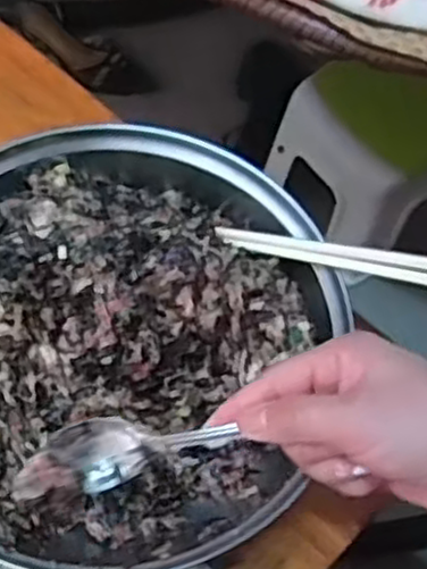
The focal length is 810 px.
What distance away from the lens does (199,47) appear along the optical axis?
4.146 ft

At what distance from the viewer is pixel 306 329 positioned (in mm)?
479

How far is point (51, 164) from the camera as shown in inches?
20.41

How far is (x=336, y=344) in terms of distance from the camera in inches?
14.89

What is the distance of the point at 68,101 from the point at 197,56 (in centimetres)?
68.1

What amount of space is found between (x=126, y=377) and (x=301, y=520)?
0.142 meters

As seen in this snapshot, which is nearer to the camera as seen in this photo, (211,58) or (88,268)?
(88,268)

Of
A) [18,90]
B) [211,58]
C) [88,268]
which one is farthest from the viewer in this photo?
[211,58]

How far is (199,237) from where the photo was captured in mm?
501

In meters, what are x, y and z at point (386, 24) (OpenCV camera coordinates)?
(0.123, -0.185, 0.611)

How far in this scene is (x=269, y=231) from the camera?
20.31 inches

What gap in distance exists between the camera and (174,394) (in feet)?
1.569

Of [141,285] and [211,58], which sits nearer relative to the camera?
[141,285]

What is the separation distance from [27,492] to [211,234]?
0.207 metres

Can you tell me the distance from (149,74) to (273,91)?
198 mm

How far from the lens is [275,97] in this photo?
1267mm

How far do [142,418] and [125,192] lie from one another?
0.148 metres

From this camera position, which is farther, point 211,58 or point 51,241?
point 211,58

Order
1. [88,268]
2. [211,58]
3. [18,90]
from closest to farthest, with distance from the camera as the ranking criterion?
[88,268], [18,90], [211,58]

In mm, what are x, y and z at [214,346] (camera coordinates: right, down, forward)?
(0, 39, 495)

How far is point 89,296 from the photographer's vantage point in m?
0.486

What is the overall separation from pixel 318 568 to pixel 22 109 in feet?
1.286

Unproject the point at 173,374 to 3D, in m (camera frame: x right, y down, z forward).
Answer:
(-0.025, 0.055, 0.493)
